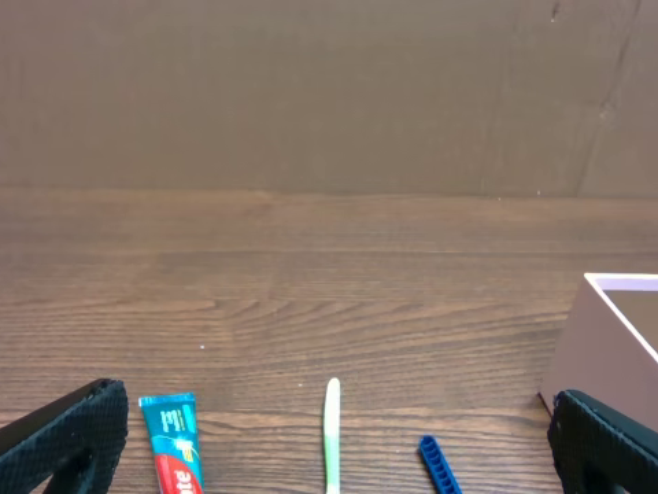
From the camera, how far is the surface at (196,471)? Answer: Approximately 23.8 cm.
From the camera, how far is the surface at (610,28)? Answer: Approximately 51.7 cm.
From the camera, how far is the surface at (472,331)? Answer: Approximately 37.1 cm.
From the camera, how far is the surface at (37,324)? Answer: Approximately 36.3 cm.
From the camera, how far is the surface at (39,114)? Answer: Approximately 55.5 cm.
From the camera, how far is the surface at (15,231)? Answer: Approximately 49.6 cm.
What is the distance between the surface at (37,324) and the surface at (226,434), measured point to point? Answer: Approximately 19.9 cm.
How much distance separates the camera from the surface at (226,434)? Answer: Approximately 27.9 cm.
